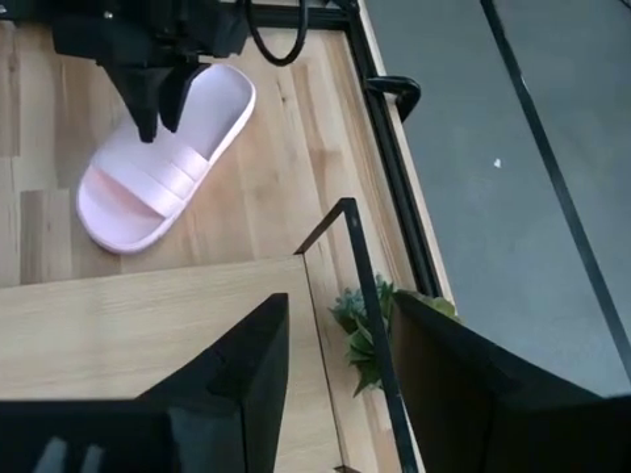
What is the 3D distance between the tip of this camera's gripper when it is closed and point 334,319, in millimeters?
317

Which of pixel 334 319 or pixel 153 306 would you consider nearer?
pixel 153 306

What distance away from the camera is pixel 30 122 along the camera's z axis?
17.45 inches

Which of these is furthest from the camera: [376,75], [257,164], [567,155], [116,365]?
[567,155]

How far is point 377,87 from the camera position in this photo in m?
0.566

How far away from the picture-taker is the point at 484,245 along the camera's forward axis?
1.700 m

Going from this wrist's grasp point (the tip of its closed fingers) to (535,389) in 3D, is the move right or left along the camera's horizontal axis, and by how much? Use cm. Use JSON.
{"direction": "right", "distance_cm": 2.3}

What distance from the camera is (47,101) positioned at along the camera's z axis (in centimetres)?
45.6

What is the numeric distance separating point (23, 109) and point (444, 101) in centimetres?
176.8

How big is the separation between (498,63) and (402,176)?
190.7 centimetres

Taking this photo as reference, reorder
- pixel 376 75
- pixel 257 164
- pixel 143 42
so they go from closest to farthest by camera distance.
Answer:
pixel 143 42, pixel 257 164, pixel 376 75

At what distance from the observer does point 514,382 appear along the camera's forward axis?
63 mm

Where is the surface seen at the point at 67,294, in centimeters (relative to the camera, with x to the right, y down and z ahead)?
(-21.2, 5.0, 35.7)

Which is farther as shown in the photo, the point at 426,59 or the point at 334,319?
the point at 426,59

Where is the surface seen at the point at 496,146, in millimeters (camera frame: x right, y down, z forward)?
(800, -398, 1902)

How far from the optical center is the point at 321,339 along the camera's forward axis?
1.345ft

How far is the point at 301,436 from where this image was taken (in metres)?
0.376

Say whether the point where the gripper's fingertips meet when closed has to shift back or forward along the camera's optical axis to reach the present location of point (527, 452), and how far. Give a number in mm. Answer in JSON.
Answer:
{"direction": "back", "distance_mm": 56}

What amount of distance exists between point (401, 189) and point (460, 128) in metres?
1.500

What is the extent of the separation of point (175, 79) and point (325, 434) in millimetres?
346

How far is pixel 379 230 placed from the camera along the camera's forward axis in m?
0.520

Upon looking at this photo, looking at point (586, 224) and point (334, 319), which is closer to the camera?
point (334, 319)

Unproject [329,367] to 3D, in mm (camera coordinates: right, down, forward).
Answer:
(13, 124, 403)

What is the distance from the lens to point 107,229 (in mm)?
403

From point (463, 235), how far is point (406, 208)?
124.5 cm

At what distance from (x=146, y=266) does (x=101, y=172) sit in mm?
100

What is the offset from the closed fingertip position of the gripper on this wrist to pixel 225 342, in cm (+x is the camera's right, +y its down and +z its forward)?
(-2.4, 0.0, -3.3)
